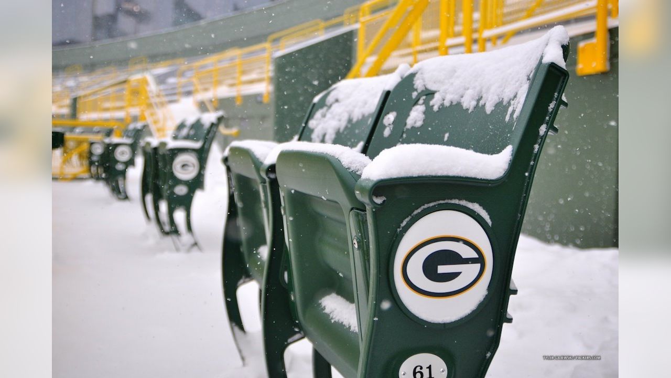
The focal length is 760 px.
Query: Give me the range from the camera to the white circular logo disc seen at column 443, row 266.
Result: Somewhere near 1477 mm.
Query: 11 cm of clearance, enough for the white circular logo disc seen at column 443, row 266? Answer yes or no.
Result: no
